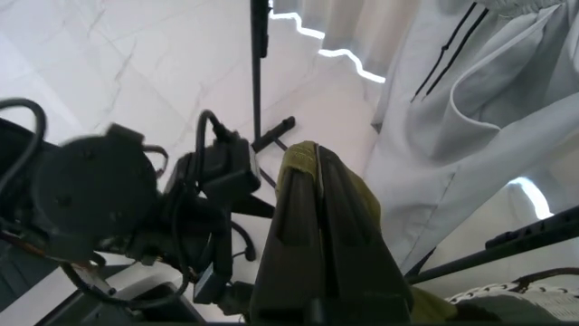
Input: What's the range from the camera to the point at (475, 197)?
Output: ~33.0 centimeters.
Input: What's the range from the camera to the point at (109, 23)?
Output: ~149.0 centimeters.
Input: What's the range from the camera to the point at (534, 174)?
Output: ~113.2 centimeters.
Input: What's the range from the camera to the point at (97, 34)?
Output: ~143.6 centimeters.
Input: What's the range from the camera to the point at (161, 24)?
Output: ~151.4 centimeters.
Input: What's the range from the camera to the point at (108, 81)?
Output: ~129.8 centimeters.
